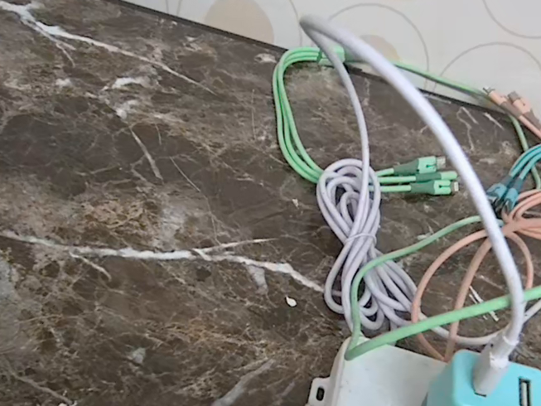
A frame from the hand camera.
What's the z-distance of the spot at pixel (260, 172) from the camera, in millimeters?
Looks like 369 mm.
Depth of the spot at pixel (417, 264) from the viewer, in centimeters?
The spot at pixel (417, 264) sits about 33.3 cm away.
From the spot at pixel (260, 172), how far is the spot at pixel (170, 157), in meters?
Estimated: 0.056 m.
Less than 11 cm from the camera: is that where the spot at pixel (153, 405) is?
no
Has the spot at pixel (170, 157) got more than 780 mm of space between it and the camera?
no
